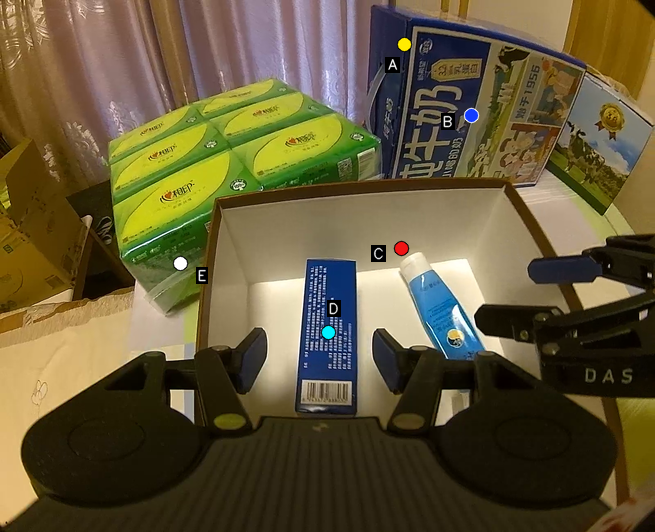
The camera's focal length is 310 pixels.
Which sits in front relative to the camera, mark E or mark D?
mark D

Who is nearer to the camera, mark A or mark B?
mark A

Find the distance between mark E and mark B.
0.328 m

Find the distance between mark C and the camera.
0.287 m

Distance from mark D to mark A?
0.243 m

